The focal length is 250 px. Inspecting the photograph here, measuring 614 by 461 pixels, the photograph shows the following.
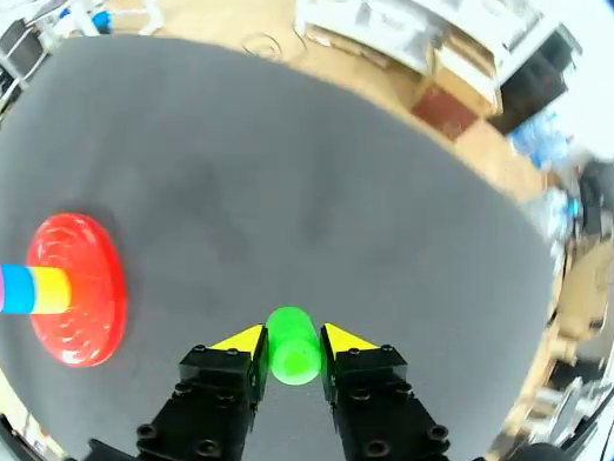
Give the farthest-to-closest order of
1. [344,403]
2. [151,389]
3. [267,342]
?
[151,389] > [267,342] > [344,403]

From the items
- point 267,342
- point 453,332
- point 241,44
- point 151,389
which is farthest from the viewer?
point 241,44

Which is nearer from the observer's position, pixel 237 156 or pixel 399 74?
pixel 237 156

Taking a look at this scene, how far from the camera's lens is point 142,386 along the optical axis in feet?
0.58

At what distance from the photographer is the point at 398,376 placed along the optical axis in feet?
0.24

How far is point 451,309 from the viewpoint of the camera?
0.749 ft

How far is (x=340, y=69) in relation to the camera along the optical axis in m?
1.15

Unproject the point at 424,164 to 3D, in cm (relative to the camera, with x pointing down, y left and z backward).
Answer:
(-7.6, -13.2, -25.2)

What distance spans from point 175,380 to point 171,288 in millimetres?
94

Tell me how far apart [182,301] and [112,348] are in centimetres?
9.8

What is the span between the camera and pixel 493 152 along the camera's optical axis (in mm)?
1219

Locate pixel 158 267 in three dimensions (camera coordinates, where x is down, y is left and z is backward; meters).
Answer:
(0.034, 0.140, -0.203)

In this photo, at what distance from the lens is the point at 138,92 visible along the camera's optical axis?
23.1 centimetres

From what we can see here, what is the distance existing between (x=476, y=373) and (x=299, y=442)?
22.8 centimetres

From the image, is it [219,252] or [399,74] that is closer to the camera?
[219,252]

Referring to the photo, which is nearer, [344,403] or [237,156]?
[344,403]

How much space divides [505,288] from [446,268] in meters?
0.11

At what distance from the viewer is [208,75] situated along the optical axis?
242 mm

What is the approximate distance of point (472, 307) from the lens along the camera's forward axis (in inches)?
9.12

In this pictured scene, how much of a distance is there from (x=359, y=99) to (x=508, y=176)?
62.96 inches

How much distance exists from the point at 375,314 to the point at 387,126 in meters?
0.20

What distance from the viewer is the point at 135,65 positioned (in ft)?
0.78

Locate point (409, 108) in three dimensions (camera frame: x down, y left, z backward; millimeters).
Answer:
(-666, -560, -1157)
